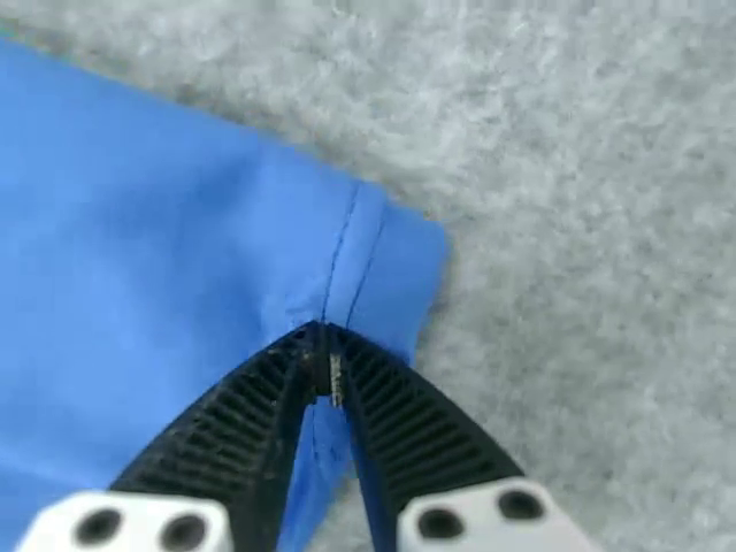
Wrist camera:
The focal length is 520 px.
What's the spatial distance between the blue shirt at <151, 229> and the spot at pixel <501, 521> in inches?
3.5
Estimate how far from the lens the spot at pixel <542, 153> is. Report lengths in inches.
4.7
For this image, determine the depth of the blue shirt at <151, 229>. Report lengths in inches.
4.6
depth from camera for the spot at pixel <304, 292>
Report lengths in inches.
4.7
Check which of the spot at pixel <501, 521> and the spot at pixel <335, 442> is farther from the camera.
spot at pixel <335, 442>
